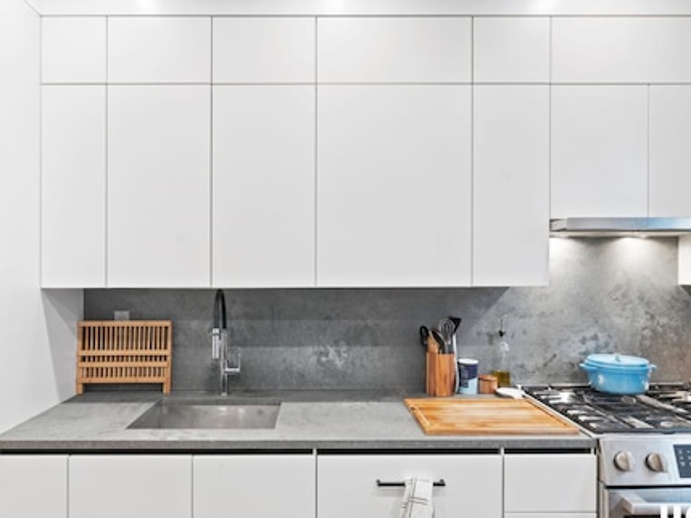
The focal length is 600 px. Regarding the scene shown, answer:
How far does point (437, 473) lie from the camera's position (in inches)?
73.4

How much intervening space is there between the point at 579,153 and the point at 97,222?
179 centimetres

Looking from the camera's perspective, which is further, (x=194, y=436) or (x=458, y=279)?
(x=458, y=279)

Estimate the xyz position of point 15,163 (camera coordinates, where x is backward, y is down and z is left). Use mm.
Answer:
(-1989, -321, 1107)

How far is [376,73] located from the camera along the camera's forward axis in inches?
87.2

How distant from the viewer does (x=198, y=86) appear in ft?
7.18

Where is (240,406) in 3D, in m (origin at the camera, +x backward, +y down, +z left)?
(-2.40, 0.59, 0.42)

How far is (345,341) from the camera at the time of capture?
2.58m

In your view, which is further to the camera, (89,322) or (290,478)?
(89,322)

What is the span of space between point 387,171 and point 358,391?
0.94m

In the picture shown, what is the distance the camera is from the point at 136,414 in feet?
7.08

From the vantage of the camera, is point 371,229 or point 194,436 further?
point 371,229

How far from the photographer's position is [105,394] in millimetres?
2442

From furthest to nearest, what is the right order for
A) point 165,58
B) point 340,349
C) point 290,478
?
point 340,349 > point 165,58 > point 290,478

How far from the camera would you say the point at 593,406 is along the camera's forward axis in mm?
2242

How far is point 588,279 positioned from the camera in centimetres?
262

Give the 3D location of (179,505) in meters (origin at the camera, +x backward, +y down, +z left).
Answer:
(-1.83, 0.76, 0.51)

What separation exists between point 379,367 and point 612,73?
1.46m

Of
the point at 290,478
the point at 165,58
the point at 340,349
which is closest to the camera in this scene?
the point at 290,478

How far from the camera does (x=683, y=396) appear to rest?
7.87 ft

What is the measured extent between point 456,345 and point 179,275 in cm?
120

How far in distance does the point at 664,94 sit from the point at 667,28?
0.24m

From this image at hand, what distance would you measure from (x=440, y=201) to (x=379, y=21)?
701 millimetres
